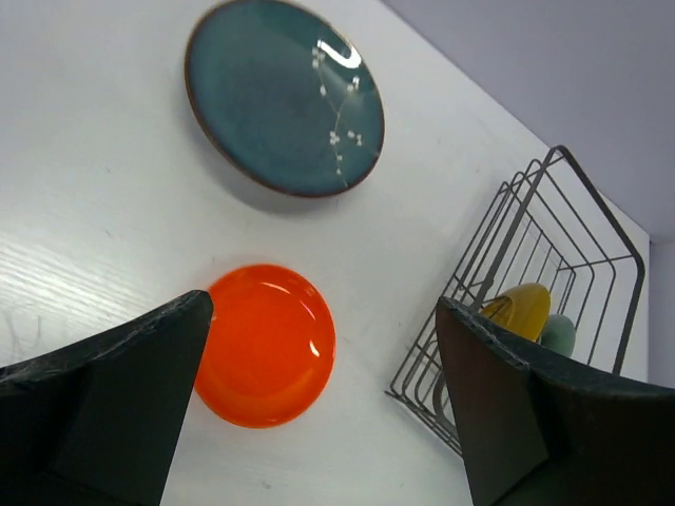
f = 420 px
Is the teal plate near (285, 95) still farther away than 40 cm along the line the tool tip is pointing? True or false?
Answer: false
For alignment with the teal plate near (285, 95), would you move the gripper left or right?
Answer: left
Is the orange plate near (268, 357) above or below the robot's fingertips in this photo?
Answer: below
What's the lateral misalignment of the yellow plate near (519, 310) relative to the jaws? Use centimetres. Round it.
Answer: 20 cm to the right
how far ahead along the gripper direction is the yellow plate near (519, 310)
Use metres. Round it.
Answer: 0.15 m
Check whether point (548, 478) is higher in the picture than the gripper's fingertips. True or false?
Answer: false
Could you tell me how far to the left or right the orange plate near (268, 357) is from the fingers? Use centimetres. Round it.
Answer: 6 cm to the left
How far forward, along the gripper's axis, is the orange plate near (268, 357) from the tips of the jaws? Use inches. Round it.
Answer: 4 in
